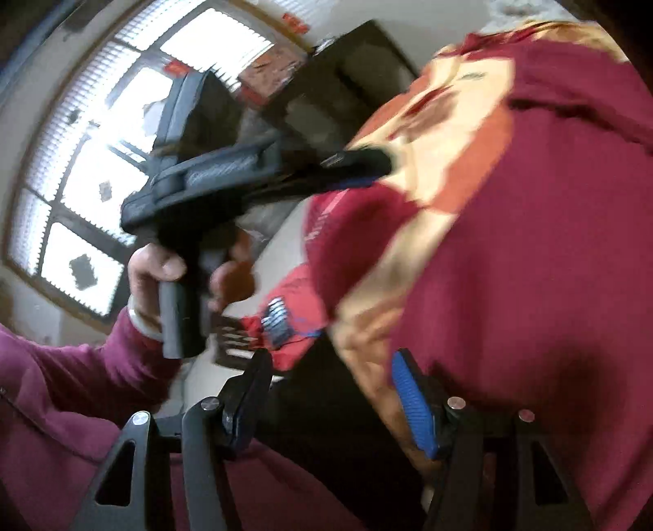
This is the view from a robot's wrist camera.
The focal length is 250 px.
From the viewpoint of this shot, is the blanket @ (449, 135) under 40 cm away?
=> Yes.
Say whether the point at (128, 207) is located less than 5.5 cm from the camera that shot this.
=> No.
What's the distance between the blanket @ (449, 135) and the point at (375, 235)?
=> 15 cm.
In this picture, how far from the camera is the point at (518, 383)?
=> 9 cm.
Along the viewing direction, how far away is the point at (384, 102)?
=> 180 cm.
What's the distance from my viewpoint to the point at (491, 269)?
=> 13 cm.
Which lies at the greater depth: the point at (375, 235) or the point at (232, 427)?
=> The point at (375, 235).
